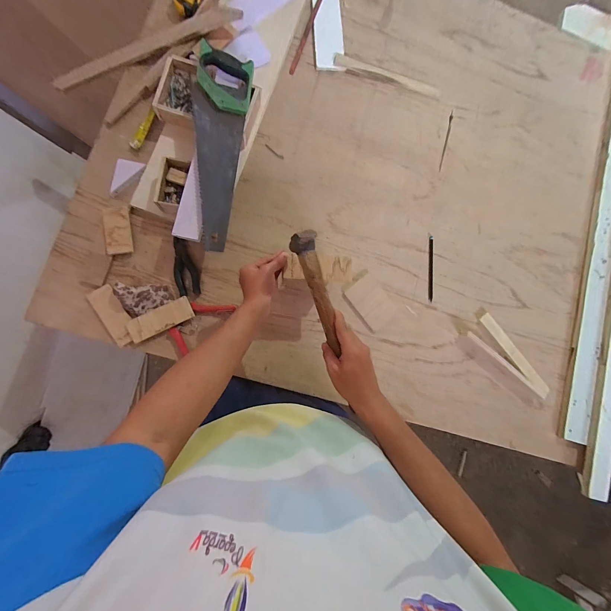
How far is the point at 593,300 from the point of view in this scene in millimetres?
757

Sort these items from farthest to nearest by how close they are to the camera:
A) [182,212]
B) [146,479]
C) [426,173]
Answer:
[426,173], [182,212], [146,479]

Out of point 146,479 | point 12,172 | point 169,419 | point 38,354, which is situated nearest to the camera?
point 146,479

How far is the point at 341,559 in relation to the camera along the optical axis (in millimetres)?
217

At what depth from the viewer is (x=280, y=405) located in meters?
0.47

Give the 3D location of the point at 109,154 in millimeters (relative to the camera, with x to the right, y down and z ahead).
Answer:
(-437, -338, 649)

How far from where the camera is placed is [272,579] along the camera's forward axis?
186mm

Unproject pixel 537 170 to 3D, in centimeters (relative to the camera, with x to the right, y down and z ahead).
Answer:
(64.1, -37.1, 80.1)

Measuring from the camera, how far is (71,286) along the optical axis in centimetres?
61.8

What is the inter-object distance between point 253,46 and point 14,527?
93.4 centimetres

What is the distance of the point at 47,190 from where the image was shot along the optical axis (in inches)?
37.21

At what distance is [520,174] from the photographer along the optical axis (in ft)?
2.62

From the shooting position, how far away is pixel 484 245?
2.488 feet

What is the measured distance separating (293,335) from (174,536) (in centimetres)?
49.1

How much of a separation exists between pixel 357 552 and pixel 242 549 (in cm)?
9.3

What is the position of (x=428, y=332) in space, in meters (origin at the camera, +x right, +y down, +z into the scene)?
(0.299, 0.064, 0.703)

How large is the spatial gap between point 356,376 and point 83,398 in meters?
1.06

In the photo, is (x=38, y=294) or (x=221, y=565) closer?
(x=221, y=565)

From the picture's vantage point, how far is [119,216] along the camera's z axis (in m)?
0.62

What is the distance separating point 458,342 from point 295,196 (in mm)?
535

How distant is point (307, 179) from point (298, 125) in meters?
0.14

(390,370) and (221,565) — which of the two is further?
(390,370)

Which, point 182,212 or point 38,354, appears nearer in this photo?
point 182,212
